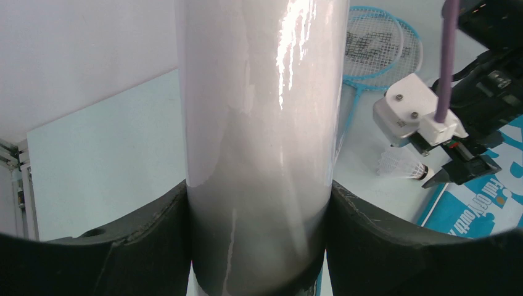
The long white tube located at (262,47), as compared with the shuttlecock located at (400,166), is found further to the left in the image.
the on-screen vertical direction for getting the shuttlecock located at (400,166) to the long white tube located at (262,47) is up
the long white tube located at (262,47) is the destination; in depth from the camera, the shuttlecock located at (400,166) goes closer
